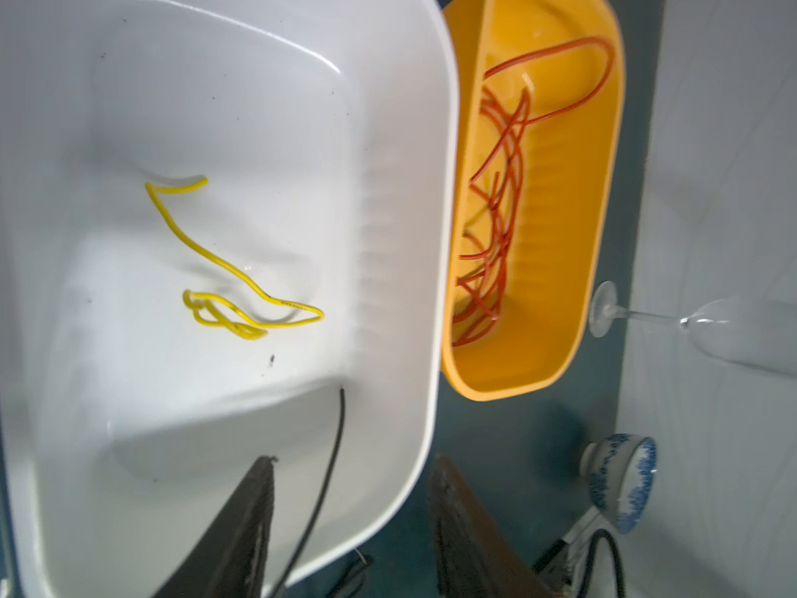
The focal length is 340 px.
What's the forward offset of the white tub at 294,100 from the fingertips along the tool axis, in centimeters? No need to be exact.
14
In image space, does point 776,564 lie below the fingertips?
yes
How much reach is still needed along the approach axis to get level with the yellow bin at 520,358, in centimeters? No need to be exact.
15
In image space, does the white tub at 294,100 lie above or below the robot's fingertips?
above
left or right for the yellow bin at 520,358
right
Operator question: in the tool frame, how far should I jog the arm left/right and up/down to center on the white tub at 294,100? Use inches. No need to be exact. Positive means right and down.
[-1, -4]
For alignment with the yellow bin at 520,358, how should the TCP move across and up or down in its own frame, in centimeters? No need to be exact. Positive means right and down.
[14, 8]
